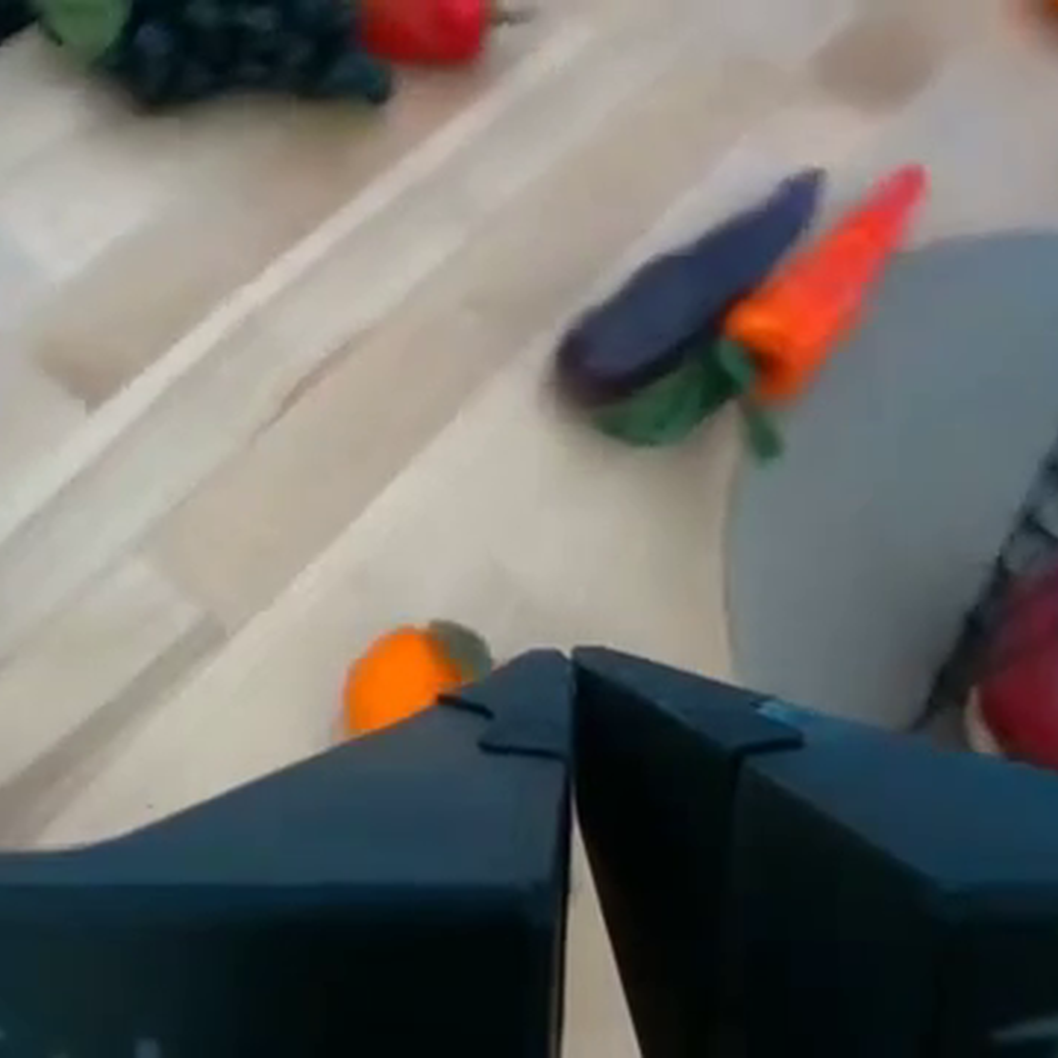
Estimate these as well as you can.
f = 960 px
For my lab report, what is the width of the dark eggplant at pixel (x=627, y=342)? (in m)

That'd be about 0.032 m.

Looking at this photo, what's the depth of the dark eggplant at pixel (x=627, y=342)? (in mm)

350 mm.

